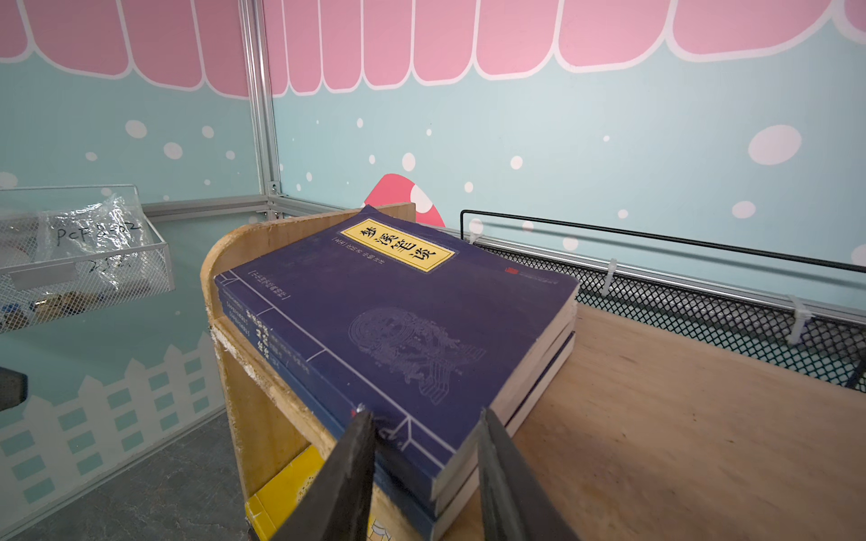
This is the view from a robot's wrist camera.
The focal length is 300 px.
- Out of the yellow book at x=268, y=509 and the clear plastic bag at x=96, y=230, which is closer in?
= yellow book
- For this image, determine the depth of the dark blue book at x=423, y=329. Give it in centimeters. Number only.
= 13.7
